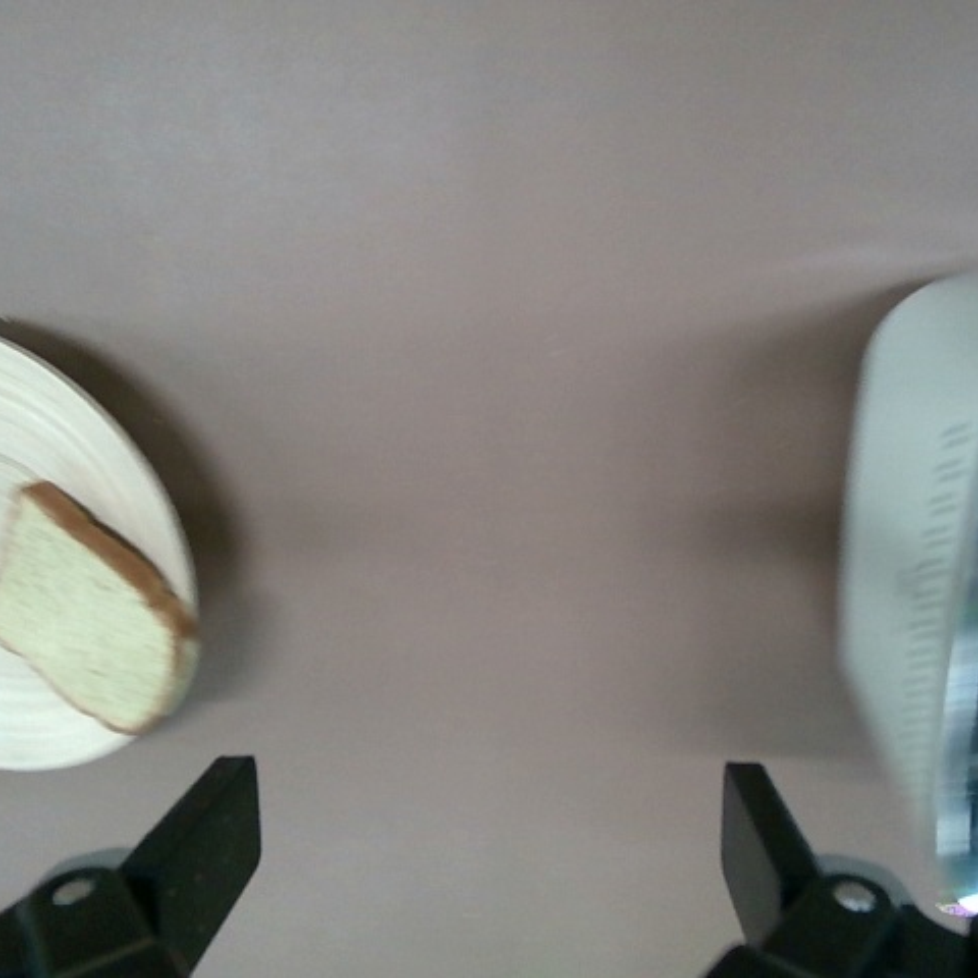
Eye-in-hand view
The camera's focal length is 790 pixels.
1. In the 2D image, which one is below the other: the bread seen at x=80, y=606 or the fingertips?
the fingertips
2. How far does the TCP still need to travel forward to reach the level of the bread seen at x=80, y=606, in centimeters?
30.9 cm
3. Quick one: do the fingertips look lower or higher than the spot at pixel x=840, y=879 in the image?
higher
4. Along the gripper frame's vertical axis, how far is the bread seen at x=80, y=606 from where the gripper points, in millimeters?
45 mm down
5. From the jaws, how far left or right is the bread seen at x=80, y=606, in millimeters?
270 mm to the left
